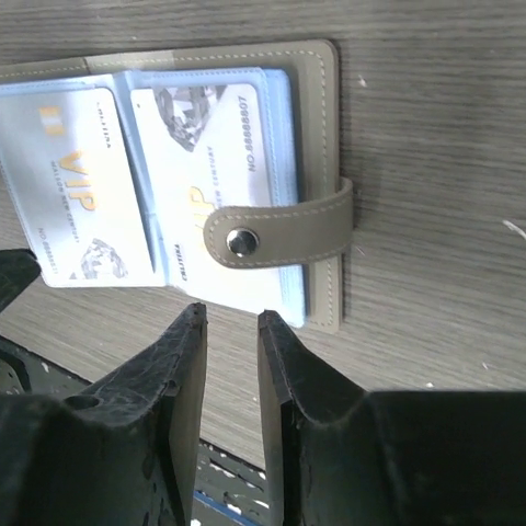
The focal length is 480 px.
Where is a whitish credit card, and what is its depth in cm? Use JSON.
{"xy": [55, 130], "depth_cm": 18.0}
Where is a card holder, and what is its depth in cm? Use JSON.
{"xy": [252, 236], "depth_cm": 13.9}
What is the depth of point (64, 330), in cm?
32.5
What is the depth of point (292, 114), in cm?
14.3
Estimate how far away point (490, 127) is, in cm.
12.5
